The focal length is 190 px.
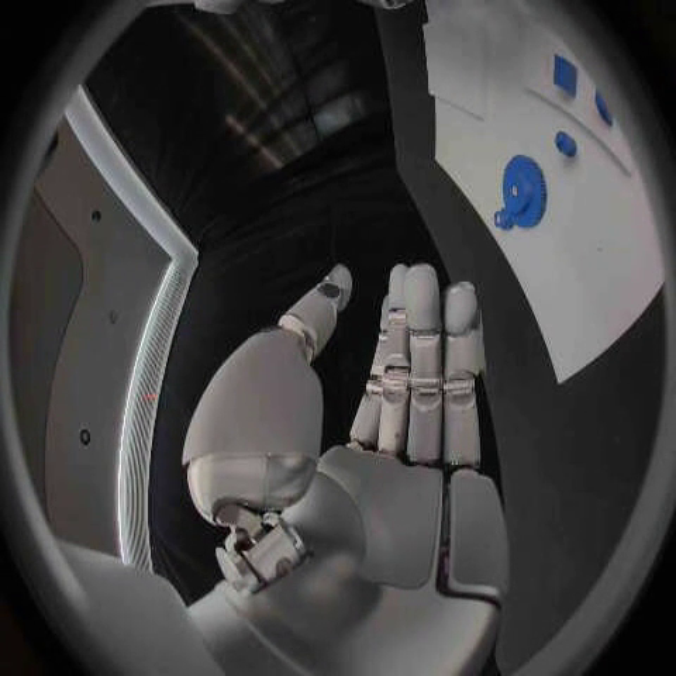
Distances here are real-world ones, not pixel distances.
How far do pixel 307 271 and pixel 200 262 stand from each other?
121.2 centimetres

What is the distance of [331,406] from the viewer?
64.9 centimetres

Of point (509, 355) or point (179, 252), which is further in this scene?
point (179, 252)

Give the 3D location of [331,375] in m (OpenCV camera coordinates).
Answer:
(-0.024, 0.106, 0.680)

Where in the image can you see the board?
(592,268)

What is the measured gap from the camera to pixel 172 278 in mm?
1220

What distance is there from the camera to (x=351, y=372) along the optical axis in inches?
25.86

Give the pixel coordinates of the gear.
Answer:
[524, 186]

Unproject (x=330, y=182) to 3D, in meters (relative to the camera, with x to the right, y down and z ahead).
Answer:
(-0.046, -0.734, 0.973)

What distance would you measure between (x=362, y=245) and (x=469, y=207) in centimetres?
58.1

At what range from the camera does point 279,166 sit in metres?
0.94

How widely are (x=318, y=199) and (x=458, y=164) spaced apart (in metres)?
0.91

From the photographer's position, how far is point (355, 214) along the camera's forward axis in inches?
32.80

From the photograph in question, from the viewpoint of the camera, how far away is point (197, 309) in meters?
1.17

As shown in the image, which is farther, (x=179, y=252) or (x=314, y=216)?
(x=179, y=252)

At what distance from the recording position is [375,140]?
0.79m

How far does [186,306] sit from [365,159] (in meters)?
1.57

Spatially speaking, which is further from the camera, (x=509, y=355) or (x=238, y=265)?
(x=238, y=265)

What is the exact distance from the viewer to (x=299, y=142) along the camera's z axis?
2.713 feet
